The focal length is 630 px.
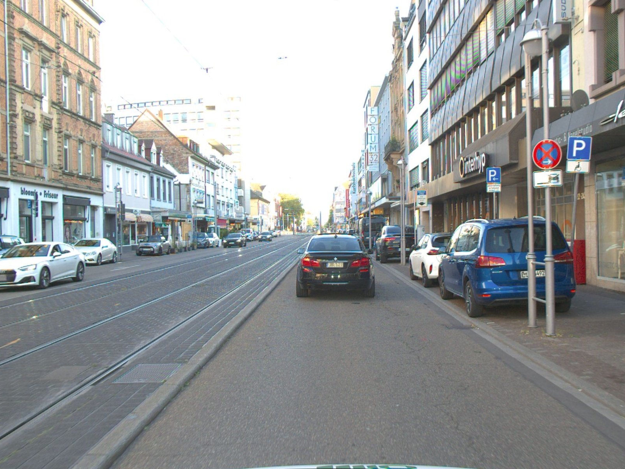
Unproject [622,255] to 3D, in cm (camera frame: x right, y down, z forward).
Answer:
(759, 49, 1522)

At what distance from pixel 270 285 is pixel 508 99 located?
12.2 metres

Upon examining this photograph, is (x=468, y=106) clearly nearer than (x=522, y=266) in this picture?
No

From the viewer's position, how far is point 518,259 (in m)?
10.8

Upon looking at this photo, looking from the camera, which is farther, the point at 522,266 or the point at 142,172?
the point at 142,172

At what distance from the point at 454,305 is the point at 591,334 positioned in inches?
173

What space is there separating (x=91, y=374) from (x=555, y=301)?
847cm

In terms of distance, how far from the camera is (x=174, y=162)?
252ft

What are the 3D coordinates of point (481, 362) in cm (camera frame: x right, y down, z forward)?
(204, 147, 756)

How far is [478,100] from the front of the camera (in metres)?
26.8

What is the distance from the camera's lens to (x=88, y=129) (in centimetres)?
4400

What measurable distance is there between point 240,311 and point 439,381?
18.9 ft

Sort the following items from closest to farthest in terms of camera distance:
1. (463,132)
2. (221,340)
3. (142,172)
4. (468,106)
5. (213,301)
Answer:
(221,340), (213,301), (468,106), (463,132), (142,172)

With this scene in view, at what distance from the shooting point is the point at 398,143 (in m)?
58.8

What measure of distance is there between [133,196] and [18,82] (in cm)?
2064

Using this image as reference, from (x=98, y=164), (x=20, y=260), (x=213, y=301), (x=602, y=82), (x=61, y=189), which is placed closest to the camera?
(x=213, y=301)

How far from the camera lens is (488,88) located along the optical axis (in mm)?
25382

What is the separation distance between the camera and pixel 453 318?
1152cm

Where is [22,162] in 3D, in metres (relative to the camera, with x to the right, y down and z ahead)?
(-15.43, -3.64, 34.09)

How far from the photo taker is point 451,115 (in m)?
32.6

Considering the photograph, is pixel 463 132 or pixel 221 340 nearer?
pixel 221 340

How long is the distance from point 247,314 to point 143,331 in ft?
6.86

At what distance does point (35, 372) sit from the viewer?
700 centimetres
